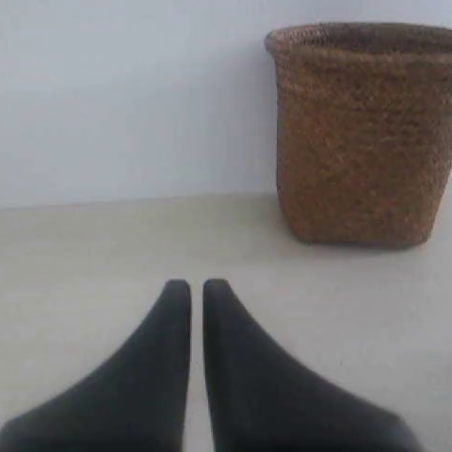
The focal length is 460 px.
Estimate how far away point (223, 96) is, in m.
0.637
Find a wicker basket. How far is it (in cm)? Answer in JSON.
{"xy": [377, 98], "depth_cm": 45.4}
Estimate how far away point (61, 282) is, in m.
0.500
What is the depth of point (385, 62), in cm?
42.7
